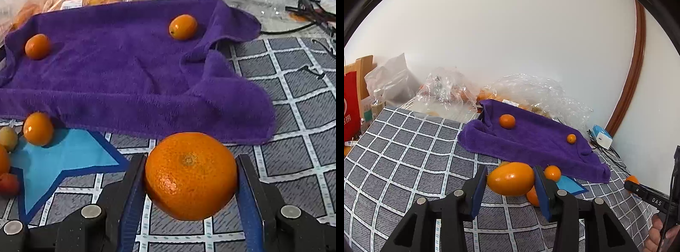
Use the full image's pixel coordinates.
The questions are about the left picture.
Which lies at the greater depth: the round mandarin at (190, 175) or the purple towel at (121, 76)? The purple towel
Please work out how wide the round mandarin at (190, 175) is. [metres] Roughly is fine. 0.04 metres
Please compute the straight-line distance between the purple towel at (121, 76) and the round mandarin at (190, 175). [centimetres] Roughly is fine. 21 centimetres
